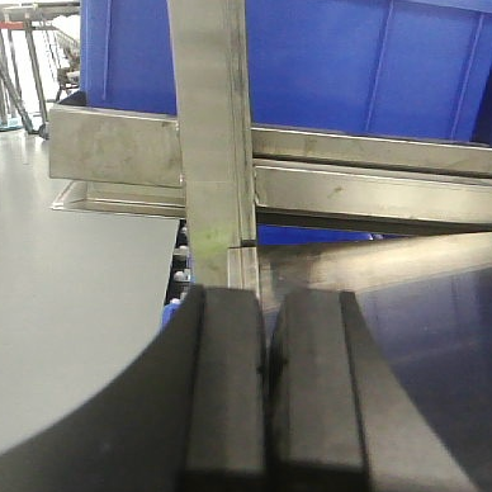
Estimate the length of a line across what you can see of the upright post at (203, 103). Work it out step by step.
Real span ~ 6.1 cm
Opposite edges: (177, 105), (249, 101)
Span in pixels = sqrt((249 - 177)**2 + (105 - 101)**2) = 72 px
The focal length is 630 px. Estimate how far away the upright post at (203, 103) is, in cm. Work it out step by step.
Distance from the camera = focal length * real span / span in pixels = 630 * 6.1 / 72 = 53.4 cm
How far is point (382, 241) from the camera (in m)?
0.57
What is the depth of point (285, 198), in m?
0.57
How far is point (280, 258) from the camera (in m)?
0.53
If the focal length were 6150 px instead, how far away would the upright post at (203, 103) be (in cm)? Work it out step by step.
Distance from the camera = focal length * real span / span in pixels = 6150 * 6.1 / 72 = 521.0 cm
